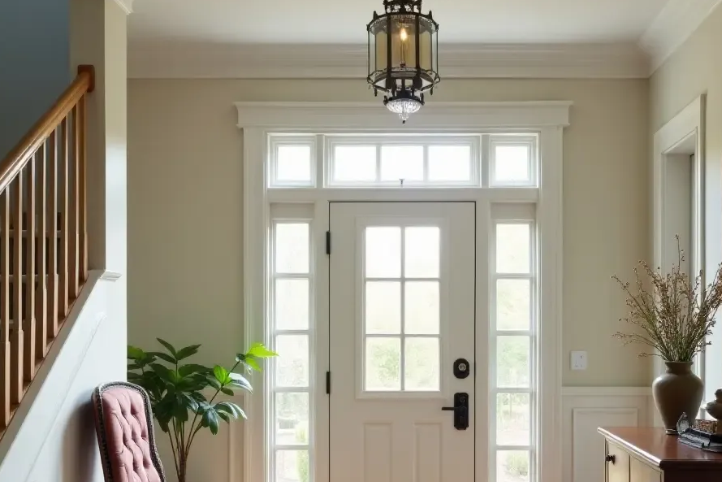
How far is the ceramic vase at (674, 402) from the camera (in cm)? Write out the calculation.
Opposite edges: (673, 361), (673, 434)
Physical size ≈ 31.6 cm
Apparent size = 434 − 361 = 73 px
Focal length ≈ 810 px
Depth = focal length × physical size / apparent size = 810 × 31.6 / 73 = 350.6 cm
